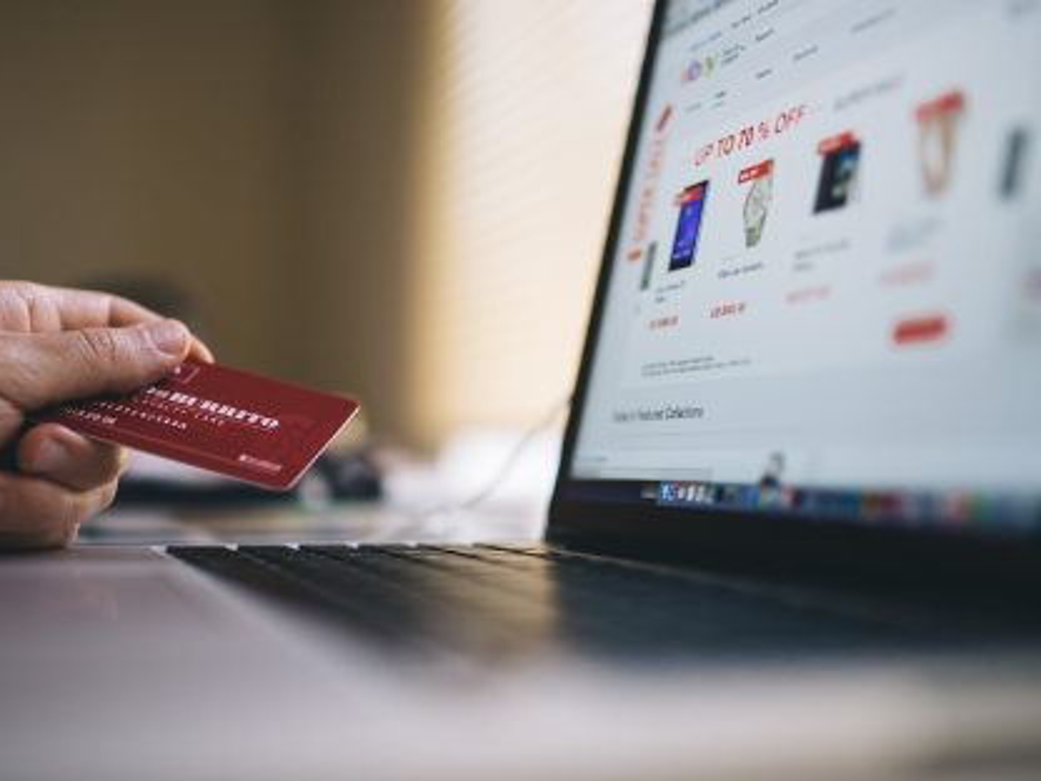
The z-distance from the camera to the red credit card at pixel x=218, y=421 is 44 centimeters.
